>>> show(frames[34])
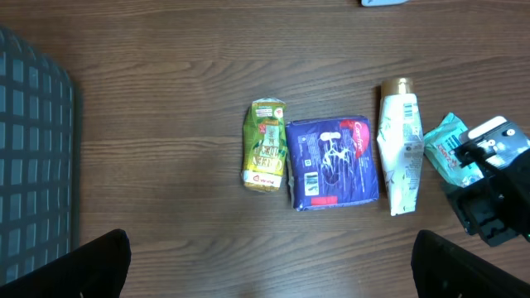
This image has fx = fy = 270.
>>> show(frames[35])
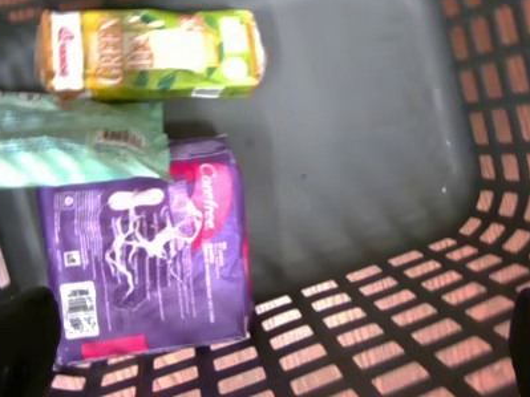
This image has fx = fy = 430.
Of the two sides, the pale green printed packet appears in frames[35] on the left.
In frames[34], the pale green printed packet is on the right.
